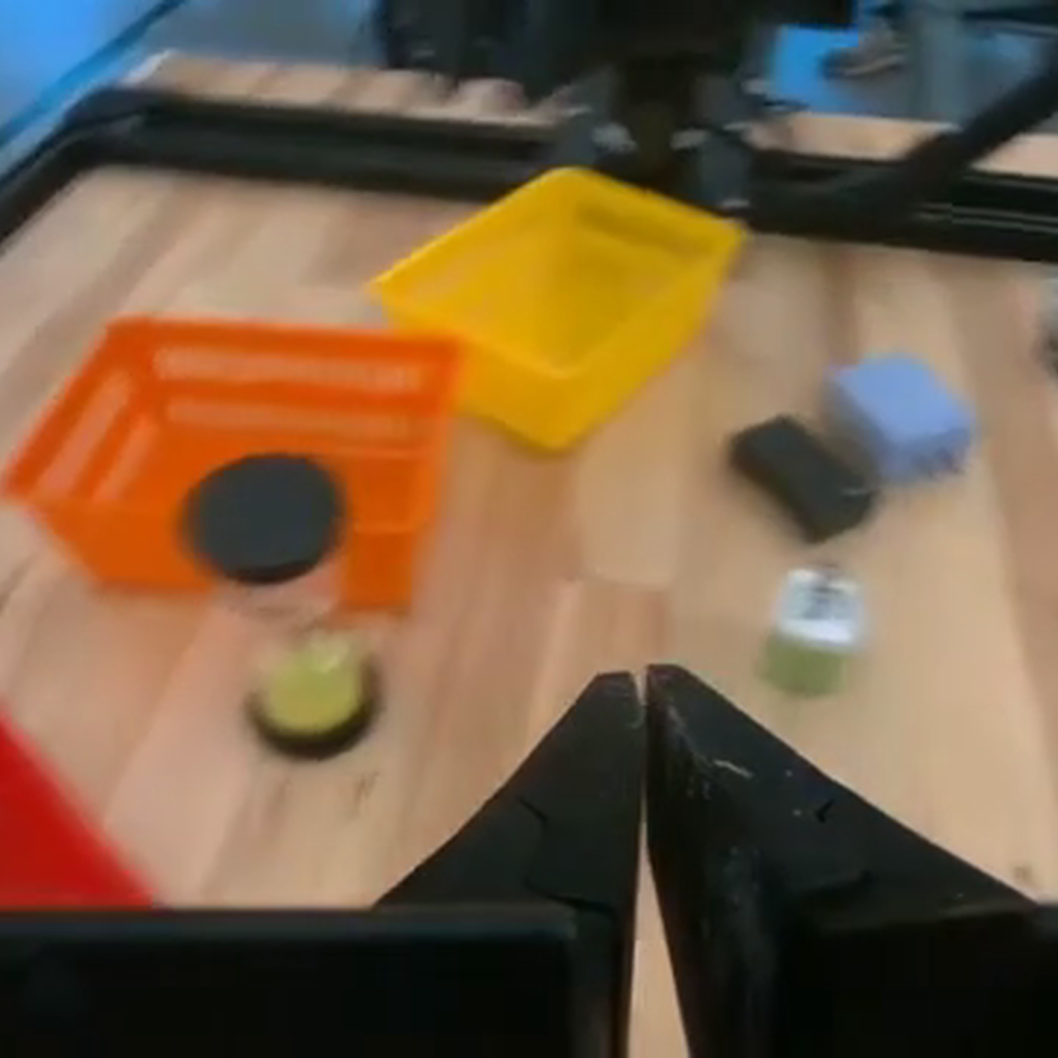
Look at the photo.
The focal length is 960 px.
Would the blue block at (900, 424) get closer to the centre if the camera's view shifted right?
Yes
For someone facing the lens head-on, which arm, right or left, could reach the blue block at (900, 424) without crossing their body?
Left
